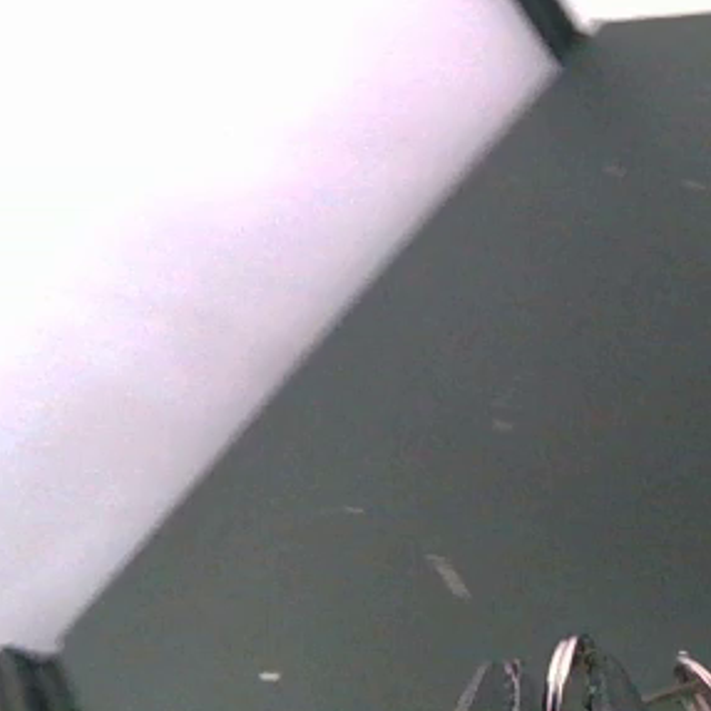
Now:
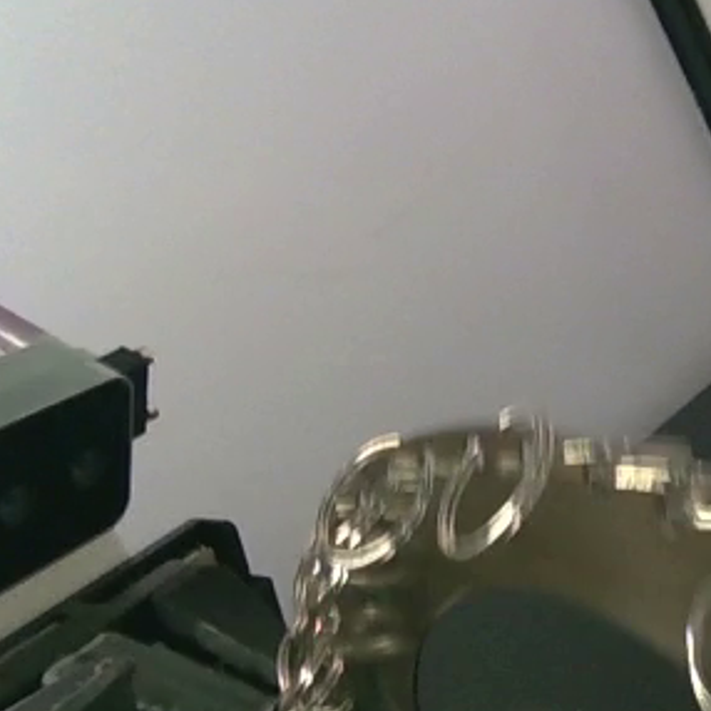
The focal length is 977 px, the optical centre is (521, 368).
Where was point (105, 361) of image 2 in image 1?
moved
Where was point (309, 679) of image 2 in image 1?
moved
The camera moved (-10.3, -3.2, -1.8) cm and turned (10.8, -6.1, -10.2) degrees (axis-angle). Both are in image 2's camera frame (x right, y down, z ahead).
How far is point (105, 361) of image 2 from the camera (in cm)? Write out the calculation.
Same point in image 1: it moved, so can't triangulate
Depth by eye ≈ 22.0 cm
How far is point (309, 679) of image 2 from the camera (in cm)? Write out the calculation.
Same point in image 1: it moved, so can't triangulate
Depth by eye ≈ 19.2 cm
